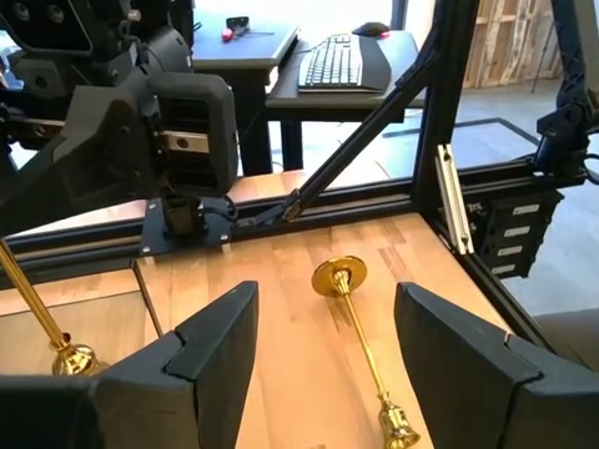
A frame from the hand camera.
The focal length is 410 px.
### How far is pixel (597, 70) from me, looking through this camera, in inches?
22.5 inches

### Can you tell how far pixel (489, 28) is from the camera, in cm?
313.5 centimetres

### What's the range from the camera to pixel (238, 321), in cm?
8.0 centimetres

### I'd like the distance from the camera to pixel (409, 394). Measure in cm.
39.3 centimetres

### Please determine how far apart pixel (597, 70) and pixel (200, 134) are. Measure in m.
0.619 metres

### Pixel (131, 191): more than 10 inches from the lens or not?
no

